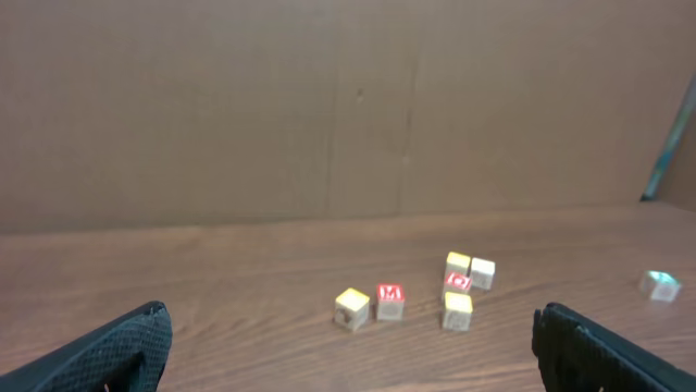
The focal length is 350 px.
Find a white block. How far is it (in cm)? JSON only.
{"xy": [660, 286], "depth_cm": 49.5}
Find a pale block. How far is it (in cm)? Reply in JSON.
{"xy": [351, 314], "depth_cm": 40.1}
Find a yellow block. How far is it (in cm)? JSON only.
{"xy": [458, 301], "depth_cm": 42.5}
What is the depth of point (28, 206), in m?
0.56
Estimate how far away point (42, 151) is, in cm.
53.7
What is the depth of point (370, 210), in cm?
70.1
